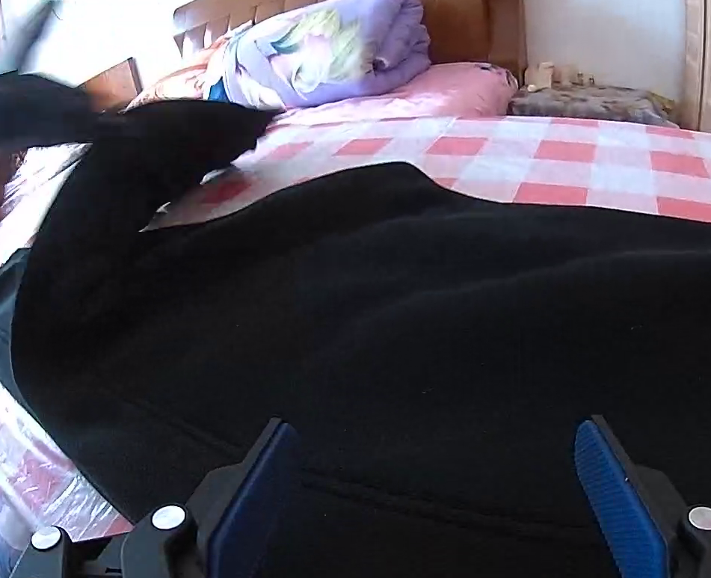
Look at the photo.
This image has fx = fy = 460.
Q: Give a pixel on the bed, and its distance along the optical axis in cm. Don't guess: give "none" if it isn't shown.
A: 695,173, 33.1 cm
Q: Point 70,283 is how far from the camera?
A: Approx. 32.2 cm.
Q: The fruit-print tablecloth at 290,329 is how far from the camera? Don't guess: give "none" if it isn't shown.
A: none
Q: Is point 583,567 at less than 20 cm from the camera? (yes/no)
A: Yes.
